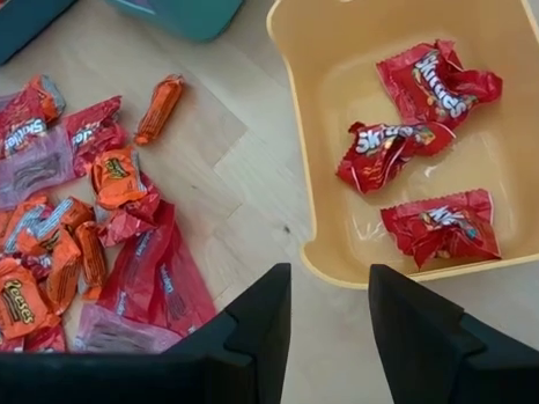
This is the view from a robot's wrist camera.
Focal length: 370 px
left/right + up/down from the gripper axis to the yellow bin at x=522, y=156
right: 12.8 centimetres; up: 0.7 centimetres

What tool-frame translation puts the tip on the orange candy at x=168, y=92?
left: 13.1 centimetres; up: 3.8 centimetres; forward: 26.5 centimetres

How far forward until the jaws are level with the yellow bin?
approximately 13.0 centimetres

